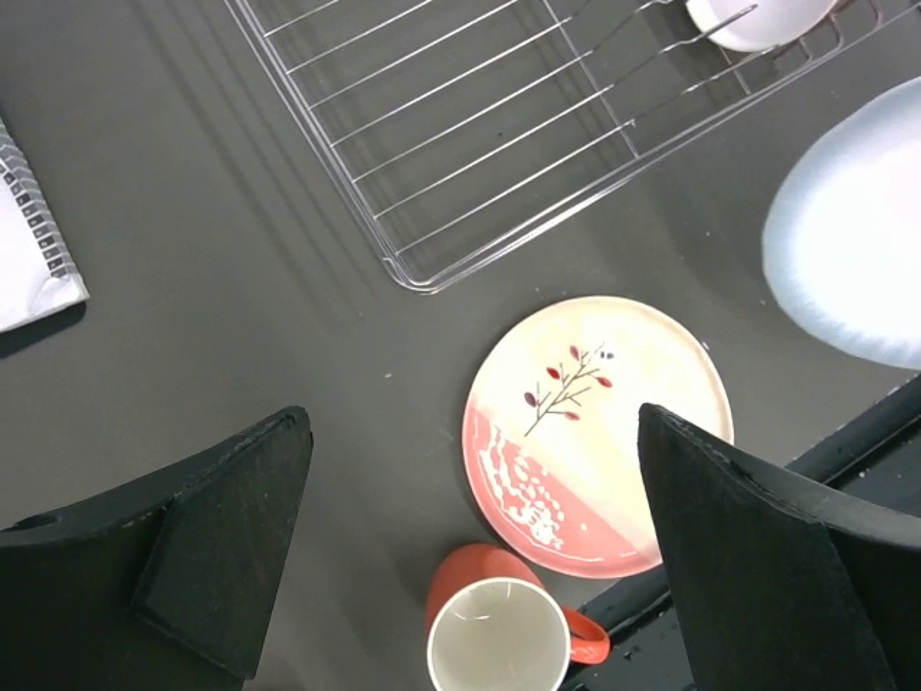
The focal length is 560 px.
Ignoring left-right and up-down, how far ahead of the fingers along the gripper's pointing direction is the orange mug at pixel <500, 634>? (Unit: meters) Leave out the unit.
0.014
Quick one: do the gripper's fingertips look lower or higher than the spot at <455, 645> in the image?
higher
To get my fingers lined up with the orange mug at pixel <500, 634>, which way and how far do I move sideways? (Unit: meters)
0.021 right
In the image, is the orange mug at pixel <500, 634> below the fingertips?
yes
